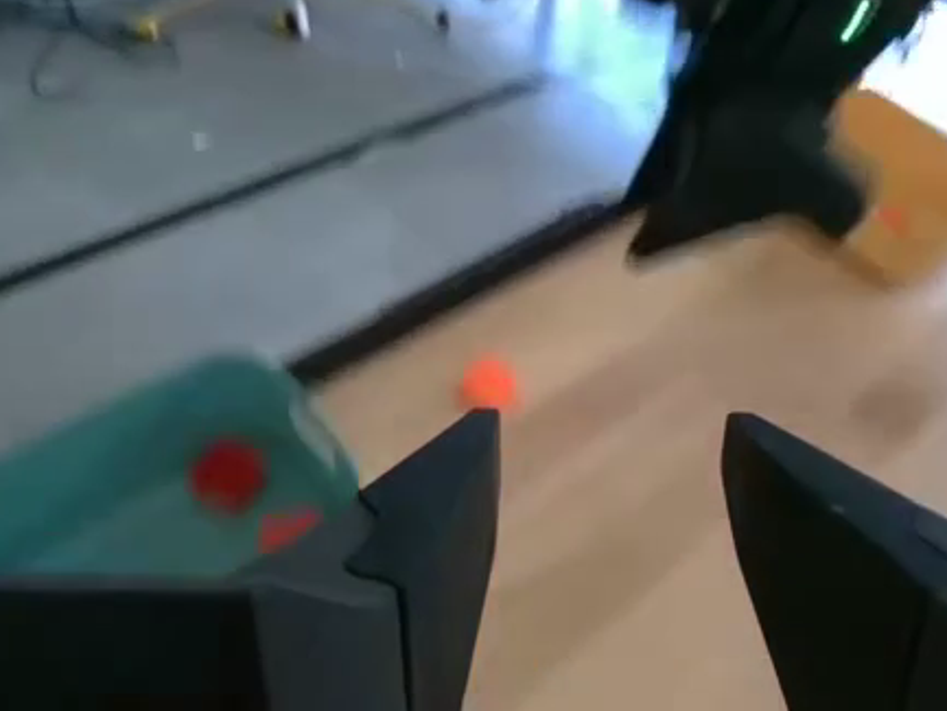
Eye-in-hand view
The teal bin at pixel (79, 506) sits 39.0 centimetres from the gripper's fingertips.
